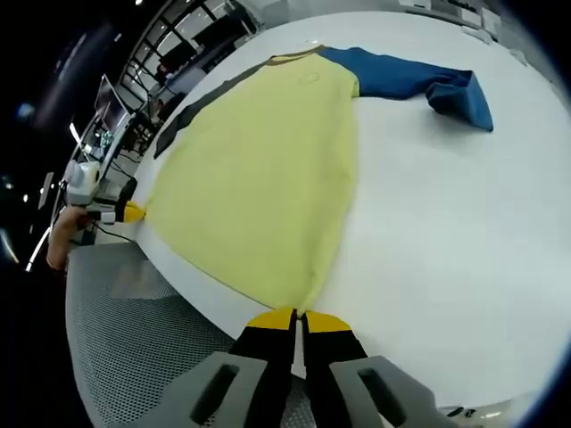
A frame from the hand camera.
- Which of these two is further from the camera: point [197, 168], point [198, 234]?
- Point [197, 168], it's more distant.
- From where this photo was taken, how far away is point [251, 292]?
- 15.1 cm from the camera.
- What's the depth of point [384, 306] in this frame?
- 11.0 cm, roughly.
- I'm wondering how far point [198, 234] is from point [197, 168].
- Close to 11.5 cm.
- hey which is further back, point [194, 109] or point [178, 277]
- It's point [194, 109].
